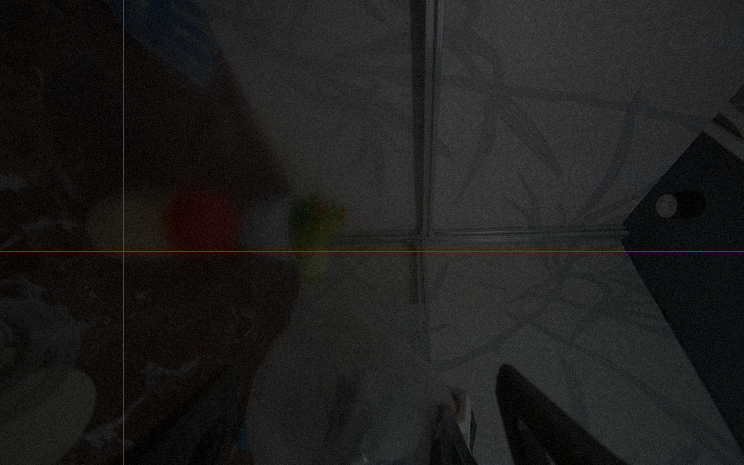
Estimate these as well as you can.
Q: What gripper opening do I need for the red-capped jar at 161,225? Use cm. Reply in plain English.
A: Best guess: 7.0 centimeters.
